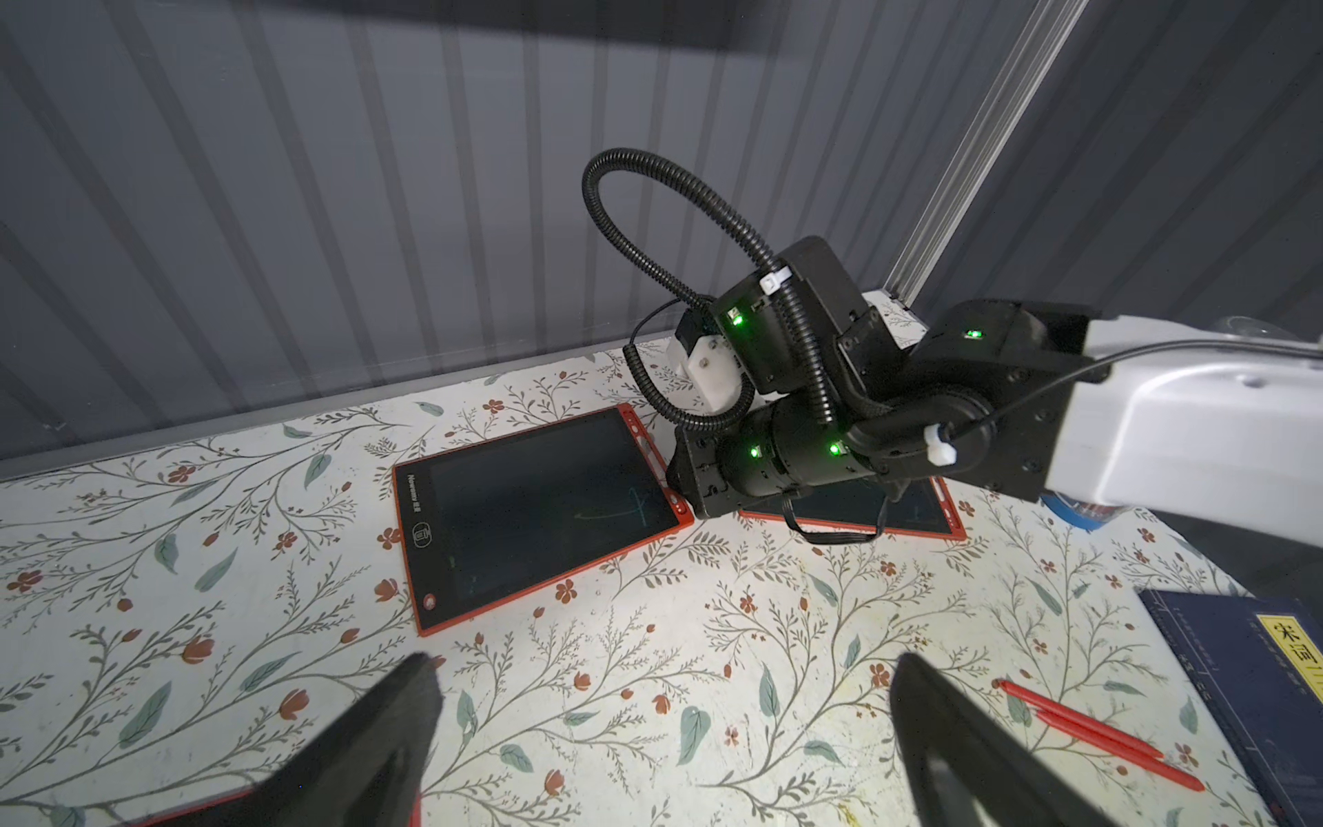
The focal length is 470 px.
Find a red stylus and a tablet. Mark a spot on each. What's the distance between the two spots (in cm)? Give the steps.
Red stylus: pixel (1013, 687), depth ≈ 35.5 cm
Tablet: pixel (521, 506), depth ≈ 38.8 cm
Offset in the image plane ≈ 40.5 cm
Depth offset = 38.8 − 35.5 = 3.3 cm
Total distance = √(offset in the image plane² + depth offset²) = √(40.5² + 3.3²) = 40.6 cm
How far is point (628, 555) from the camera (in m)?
0.378
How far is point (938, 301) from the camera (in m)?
0.731
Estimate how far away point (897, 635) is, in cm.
37.0
